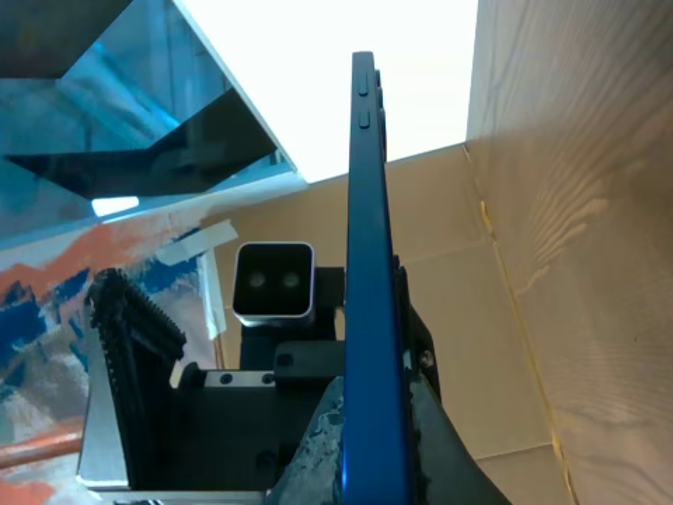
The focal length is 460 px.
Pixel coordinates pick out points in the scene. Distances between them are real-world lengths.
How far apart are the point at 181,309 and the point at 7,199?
0.46 metres

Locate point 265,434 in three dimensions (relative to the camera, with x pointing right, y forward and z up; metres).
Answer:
(-0.029, 0.187, -0.074)

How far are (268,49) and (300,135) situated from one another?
0.23 metres

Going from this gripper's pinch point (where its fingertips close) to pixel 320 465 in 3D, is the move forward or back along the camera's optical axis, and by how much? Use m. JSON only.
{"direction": "back", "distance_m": 0.031}

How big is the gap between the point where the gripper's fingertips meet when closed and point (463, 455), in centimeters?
3.4

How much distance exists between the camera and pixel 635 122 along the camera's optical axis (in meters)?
0.29

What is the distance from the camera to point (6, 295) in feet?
3.45

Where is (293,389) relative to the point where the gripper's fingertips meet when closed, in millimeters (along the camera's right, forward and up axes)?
(-24, 106, -25)

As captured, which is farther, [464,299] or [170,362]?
[464,299]

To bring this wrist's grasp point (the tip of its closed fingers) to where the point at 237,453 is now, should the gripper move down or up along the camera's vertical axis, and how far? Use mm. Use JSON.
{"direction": "down", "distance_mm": 45}

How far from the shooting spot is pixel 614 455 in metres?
0.49

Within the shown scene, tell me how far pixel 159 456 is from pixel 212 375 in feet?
0.14

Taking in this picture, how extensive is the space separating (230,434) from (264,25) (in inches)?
21.26

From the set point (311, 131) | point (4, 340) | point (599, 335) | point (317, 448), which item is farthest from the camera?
point (4, 340)

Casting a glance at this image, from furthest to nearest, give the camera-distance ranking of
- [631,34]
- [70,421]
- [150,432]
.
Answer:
[70,421], [631,34], [150,432]

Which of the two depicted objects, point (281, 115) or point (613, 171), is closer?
point (613, 171)

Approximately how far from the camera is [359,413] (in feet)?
0.21

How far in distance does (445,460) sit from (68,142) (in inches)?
39.77

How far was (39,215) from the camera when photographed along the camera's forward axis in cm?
109.5

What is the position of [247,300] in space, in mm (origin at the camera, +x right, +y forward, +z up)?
(-45, 234, -24)

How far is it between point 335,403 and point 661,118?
289 millimetres

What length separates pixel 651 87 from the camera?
264 mm

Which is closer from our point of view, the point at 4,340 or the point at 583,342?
the point at 583,342

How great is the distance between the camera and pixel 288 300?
0.770 feet

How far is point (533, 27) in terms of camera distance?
422 mm

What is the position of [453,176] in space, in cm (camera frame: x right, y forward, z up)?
(24.1, 91.9, 15.7)

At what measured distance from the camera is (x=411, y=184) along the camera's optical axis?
931 millimetres
